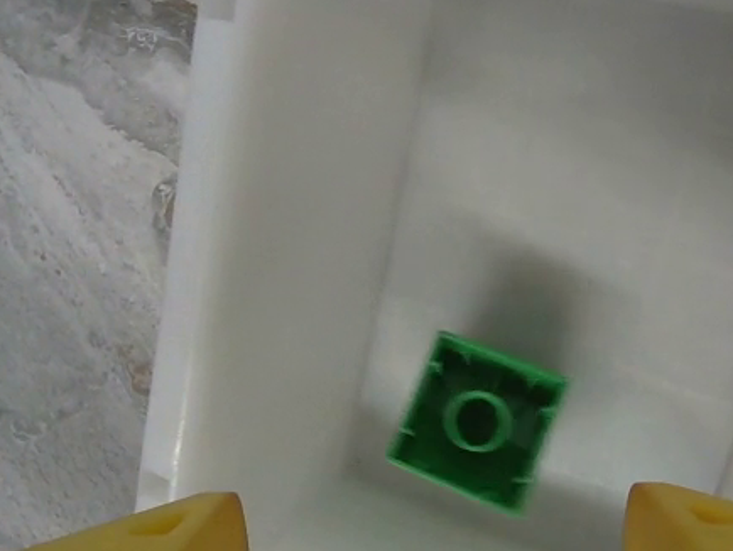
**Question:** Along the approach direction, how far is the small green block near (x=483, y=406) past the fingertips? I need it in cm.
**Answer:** The along-axis distance from the fingertips to the small green block near (x=483, y=406) works out to 6.0 cm.

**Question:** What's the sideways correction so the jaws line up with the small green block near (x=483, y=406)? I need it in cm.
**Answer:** The lateral offset of the small green block near (x=483, y=406) from the gripper fingertips is 1.3 cm right.

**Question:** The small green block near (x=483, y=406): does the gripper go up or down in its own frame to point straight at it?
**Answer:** For pointing at the small green block near (x=483, y=406), the required vertical shift in the tool frame is down.

